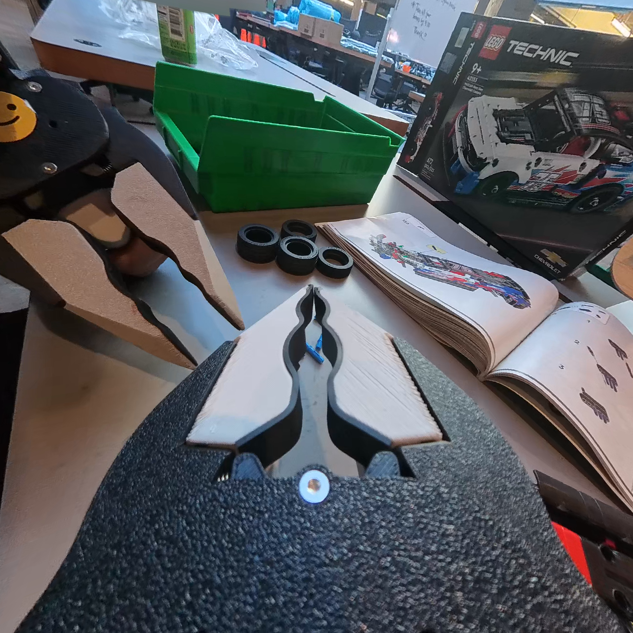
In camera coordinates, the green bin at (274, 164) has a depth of 12.3 inches.
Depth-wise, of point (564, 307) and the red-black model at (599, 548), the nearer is the red-black model at (599, 548).
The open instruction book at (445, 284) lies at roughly 11.3 inches from the camera.
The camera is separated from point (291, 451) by 6.5 inches.
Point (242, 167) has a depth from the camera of 11.6 inches.
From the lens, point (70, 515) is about 4.9 inches away.
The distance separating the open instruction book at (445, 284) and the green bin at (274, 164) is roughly 9.4 inches.
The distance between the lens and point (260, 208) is 13.9 inches.
